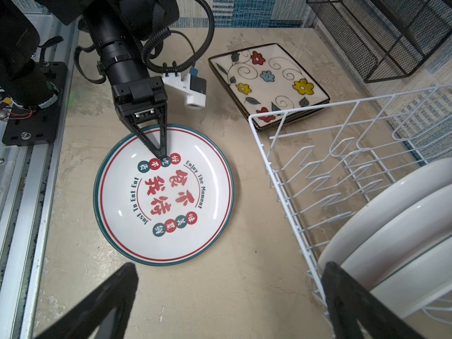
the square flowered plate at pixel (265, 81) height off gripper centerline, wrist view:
57 mm up.
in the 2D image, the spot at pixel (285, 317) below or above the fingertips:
Below.
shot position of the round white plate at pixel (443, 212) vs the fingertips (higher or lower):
Higher.
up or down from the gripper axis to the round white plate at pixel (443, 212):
Down.
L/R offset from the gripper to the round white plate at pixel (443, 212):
188 mm to the right.
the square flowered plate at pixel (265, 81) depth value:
445 mm.
